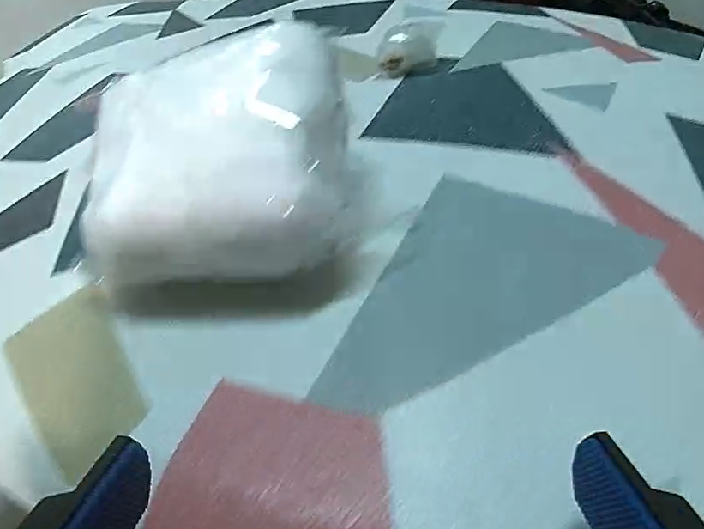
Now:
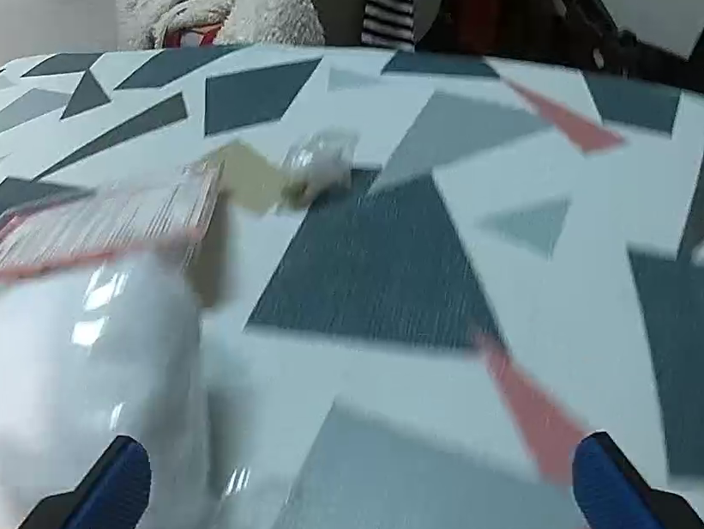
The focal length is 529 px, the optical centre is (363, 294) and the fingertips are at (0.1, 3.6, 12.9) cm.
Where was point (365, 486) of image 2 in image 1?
[476, 221]
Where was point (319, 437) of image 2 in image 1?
[433, 195]
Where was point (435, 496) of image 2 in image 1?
[535, 229]
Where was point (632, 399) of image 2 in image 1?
[685, 193]
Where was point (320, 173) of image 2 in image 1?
[412, 52]
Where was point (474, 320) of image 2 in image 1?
[549, 139]
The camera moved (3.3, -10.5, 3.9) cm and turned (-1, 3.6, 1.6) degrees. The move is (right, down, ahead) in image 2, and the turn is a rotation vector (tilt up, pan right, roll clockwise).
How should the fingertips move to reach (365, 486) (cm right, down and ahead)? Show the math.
Same point in image 1: (476, 221)
Lens distortion: small
Corrected for the turn = (476, 221) rotated by (1, -3.6, -1.6) degrees = (440, 210)
Parallax in y = 210 - 486 = -276 px
Pixels from centre = 210 - 294 = -84 px
Depth = (focal length × move down - pixels from centre × move ahead) / parallax = (529 × (-10.5) - (-84) × 3.9) / (-276) = (-5554.5 - (-327.6)) / (-276) = -5226.9 / (-276) = 18.9 cm
Right of the camera ≈ 0.1 cm
Down from the camera ≈ 7.2 cm
Offset = (right, down, depth) - fingertips = (0.1, 7.2, 18.9) - (0.1, 3.6, 12.9) = (0.0, 3.6, 6.0) cm
Between the fingers? no
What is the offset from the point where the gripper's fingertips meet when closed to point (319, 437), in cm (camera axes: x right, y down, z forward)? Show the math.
Same point in image 1: (433, 195)
Lens distortion: small
Corrected for the turn = (433, 195) rotated by (1, -3.6, -1.6) degrees = (397, 185)
Parallax in y = 185 - 437 = -252 px
Pixels from centre = 185 - 294 = -109 px
Depth = (focal length × move down - pixels from centre × move ahead) / parallax = (529 × (-10.5) - (-109) × 3.9) / (-252) = (-5554.5 - (-425.1)) / (-252) = -5129.4 / (-252) = 20.4 cm
Right of the camera ≈ -1.7 cm
Down from the camera ≈ 5.7 cm
Offset = (right, down, depth) - fingertips = (-1.7, 5.7, 20.4) - (0.1, 3.6, 12.9) = (-1.8, 2.1, 7.5) cm
Between the fingers? no
